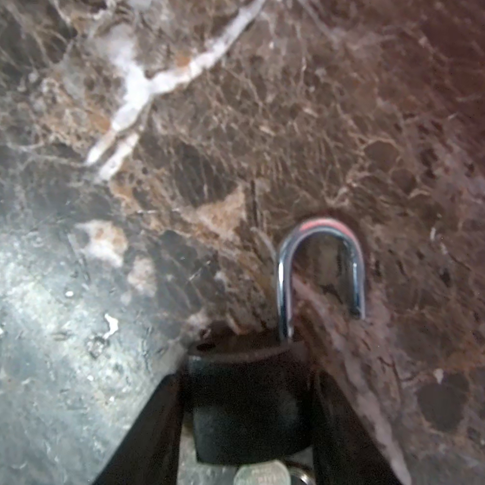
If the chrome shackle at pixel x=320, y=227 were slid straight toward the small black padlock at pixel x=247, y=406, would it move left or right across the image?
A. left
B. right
A. left
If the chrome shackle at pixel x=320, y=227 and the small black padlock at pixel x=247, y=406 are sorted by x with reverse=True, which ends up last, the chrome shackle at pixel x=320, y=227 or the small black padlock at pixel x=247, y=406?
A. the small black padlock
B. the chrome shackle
A. the small black padlock
